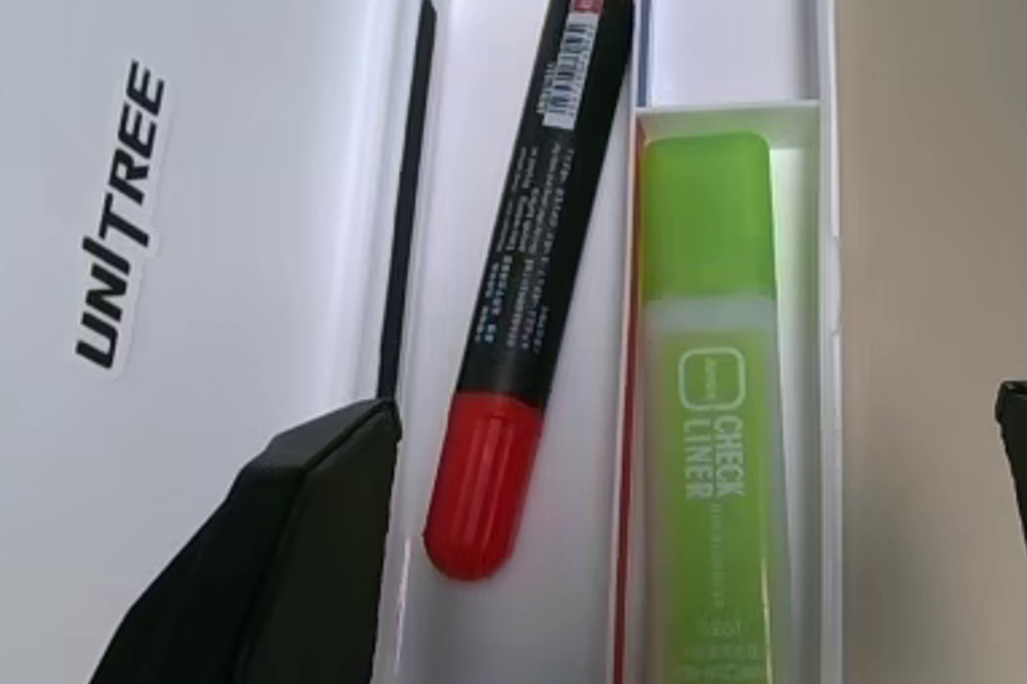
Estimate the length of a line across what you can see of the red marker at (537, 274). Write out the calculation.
Physical size ≈ 1.7 cm
Endpoints: (487, 263), (573, 283)
Size in the image = √((573 - 487)² + (283 - 263)²) = 88 px
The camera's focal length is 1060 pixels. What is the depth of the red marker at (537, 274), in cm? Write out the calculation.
Depth = focal length × physical size / size in the image = 1060 × 1.7 / 88 = 20.5 cm
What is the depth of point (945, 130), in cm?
21.2
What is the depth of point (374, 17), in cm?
22.2
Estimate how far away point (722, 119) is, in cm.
21.2
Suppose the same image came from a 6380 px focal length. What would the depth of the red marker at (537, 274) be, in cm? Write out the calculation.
Depth = focal length × physical size / size in the image = 6380 × 1.7 / 88 = 123.2 cm
